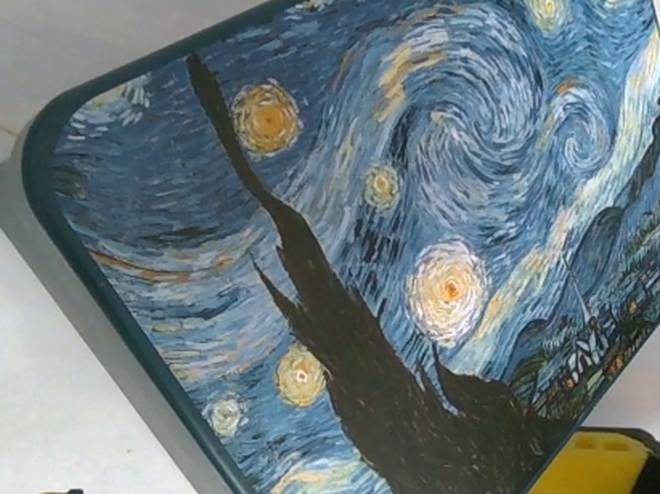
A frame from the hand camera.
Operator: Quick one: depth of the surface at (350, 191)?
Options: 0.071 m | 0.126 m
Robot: 0.126 m
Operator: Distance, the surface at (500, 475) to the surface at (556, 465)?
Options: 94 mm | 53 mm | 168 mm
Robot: 94 mm
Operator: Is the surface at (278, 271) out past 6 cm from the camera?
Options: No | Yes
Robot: Yes
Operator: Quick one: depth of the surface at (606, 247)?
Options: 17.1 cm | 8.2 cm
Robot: 17.1 cm
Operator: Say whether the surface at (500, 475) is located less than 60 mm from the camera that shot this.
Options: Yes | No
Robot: No
